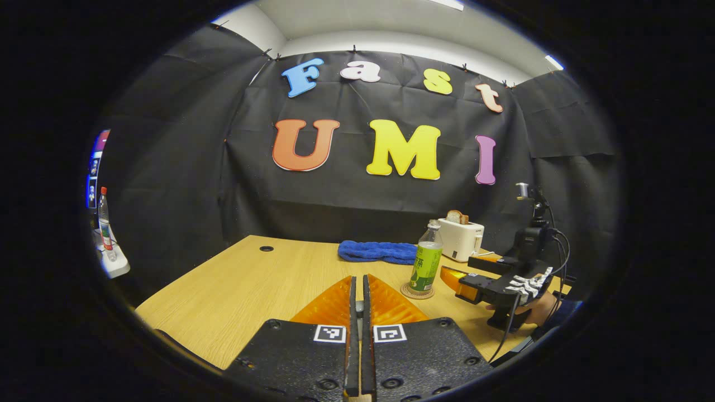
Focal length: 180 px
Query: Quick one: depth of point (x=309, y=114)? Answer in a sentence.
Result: From the viewpoint of this photo, point (x=309, y=114) is 741 mm away.
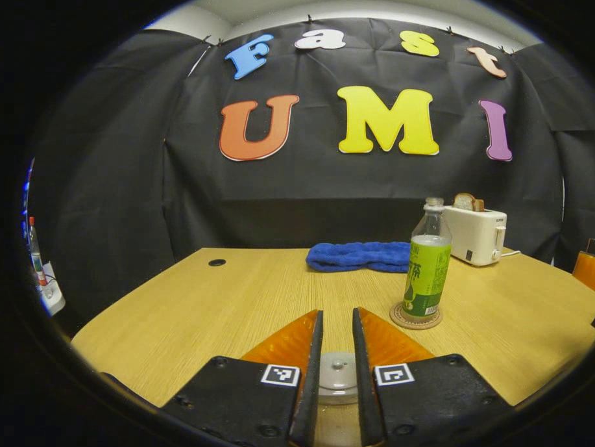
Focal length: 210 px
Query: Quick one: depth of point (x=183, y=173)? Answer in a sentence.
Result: From the viewpoint of this photo, point (x=183, y=173) is 708 mm away.
